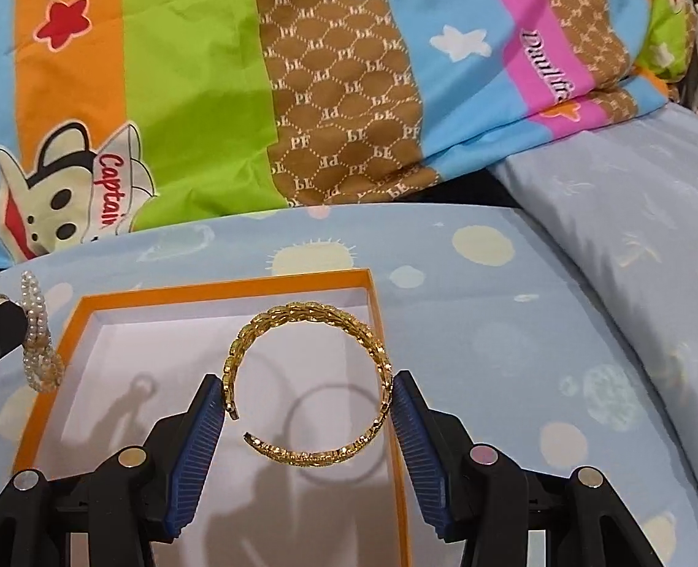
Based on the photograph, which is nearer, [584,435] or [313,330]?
[584,435]

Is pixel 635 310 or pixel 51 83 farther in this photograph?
pixel 51 83

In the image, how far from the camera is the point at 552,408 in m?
0.19

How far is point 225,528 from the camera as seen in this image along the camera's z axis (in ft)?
0.49

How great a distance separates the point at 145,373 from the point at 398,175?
0.28m

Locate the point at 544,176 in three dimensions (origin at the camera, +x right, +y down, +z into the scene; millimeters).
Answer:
(176, -94, 299)

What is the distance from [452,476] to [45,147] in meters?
0.44

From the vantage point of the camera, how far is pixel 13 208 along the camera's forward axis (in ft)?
0.96

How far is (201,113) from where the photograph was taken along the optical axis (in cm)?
31.9

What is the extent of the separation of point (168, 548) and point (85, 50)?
1.464 ft

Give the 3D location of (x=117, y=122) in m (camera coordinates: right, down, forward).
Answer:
(-0.228, -0.165, 0.305)

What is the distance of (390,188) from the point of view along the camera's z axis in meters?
0.34

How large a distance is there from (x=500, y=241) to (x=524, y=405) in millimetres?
150

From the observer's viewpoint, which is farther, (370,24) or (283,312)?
(370,24)

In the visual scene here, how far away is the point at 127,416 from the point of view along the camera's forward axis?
7.62 inches

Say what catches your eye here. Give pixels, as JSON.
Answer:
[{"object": "gold open bangle", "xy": [306, 331]}, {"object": "pale blue pillow", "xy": [674, 276]}]

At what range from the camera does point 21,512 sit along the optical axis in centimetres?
4.1

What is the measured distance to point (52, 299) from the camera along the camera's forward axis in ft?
0.89
